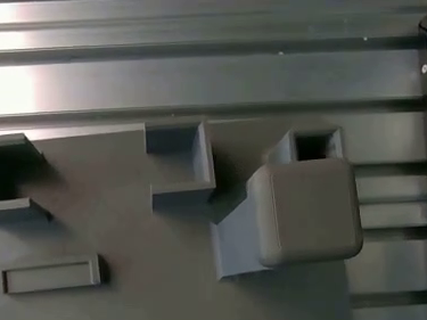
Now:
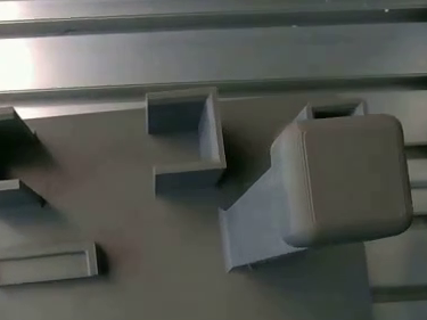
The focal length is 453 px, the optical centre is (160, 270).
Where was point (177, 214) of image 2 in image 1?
[172, 228]
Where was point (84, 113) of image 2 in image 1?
[88, 134]
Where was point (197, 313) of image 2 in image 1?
[191, 318]
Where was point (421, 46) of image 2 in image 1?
[397, 71]
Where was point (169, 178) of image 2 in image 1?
[164, 196]
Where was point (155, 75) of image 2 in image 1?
[152, 99]
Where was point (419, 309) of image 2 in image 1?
[395, 314]
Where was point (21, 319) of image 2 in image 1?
out of view
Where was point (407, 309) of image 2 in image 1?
[384, 314]
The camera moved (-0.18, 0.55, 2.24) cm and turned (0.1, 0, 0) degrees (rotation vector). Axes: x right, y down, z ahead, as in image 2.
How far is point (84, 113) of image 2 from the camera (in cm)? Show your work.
Match in image 1: (88, 134)
Lens distortion: small
Corrected for the turn = (88, 134) rotated by (-0.1, 0, 0) degrees = (88, 135)
Parallax in y = 135 - 113 = 22 px
Pixels from centre = 135 - 270 = -135 px
Depth = (focal length * move down - pixels from centre * move ahead) / parallax = (453 * 0.55 - (-135) * 2.24) / 22 = (249.15 - (-302.4)) / 22 = 551.55 / 22 = 25.1 cm
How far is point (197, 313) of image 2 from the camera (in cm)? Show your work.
Match in image 1: (191, 318)
Lens distortion: small
Corrected for the turn = (191, 318) rotated by (-0.1, 0, 0) degrees = (191, 319)
Parallax in x = 191 - 197 = -6 px, too small to triangulate
Depth ≈ 23.8 cm
